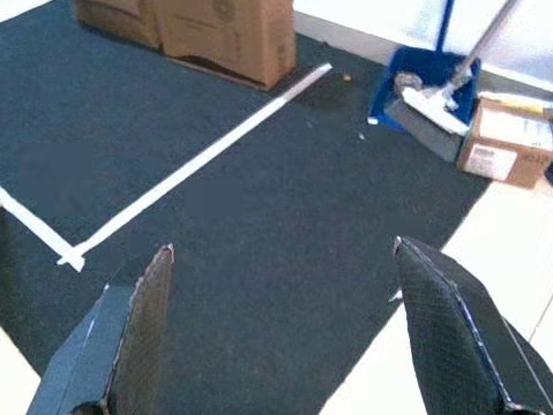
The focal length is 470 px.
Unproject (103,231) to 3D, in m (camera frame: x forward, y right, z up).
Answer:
(1.043, -0.391, -0.054)

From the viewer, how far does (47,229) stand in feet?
3.422

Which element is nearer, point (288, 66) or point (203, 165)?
point (203, 165)

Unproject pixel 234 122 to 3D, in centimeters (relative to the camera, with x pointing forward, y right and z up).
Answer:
(128.1, -11.5, 23.1)

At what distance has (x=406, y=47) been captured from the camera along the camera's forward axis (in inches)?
53.30

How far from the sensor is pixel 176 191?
1118 mm

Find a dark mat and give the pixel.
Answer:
[252,211]

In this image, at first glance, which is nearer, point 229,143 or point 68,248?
point 68,248

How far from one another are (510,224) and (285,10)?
2.590 ft

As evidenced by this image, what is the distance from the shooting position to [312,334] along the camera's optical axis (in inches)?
35.15

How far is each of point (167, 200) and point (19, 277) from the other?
1.178 ft

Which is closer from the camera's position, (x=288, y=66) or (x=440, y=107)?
(x=440, y=107)

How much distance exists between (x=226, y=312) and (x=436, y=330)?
2.817 ft

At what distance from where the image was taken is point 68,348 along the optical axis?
0.074 m

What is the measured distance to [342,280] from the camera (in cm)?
96.3

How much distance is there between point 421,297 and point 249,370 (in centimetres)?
80.3

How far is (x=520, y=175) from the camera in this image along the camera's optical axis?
1.124m

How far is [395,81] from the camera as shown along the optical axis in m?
1.353
